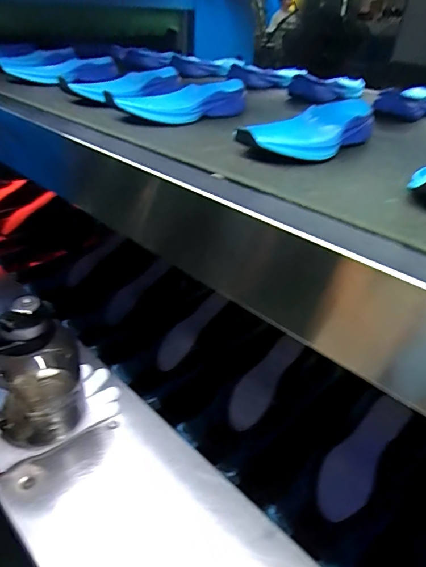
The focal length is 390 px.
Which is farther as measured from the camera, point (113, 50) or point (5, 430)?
point (113, 50)

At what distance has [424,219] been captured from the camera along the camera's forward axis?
347 mm

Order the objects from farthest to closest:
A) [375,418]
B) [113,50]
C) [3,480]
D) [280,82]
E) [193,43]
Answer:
[193,43], [113,50], [280,82], [375,418], [3,480]

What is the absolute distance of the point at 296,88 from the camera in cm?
81.3

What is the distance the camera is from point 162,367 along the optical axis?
80.7 centimetres

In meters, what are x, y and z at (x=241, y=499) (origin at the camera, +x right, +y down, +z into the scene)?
(0.039, 0.300, 0.543)

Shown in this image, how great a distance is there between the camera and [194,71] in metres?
1.064

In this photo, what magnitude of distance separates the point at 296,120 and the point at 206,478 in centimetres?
51.9

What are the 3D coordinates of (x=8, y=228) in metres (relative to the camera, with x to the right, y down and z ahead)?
(-0.647, -0.173, 1.241)

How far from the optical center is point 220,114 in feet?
2.191

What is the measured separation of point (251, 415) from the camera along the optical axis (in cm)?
69.7

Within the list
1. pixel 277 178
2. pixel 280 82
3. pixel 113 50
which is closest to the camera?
pixel 277 178

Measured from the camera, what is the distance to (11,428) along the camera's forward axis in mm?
580

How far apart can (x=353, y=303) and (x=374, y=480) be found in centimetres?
30.6

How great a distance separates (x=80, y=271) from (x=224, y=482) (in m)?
0.704

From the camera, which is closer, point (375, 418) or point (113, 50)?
point (375, 418)

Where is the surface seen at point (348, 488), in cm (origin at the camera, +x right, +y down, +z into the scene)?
(20.4, 30.9, 59.1)

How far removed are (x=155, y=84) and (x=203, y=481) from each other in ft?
2.292

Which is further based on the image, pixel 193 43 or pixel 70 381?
pixel 193 43

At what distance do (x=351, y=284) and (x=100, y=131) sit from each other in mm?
510

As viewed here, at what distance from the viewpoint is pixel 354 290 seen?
743 mm

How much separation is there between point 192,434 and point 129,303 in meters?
0.365

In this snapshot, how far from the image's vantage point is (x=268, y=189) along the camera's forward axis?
0.385 metres
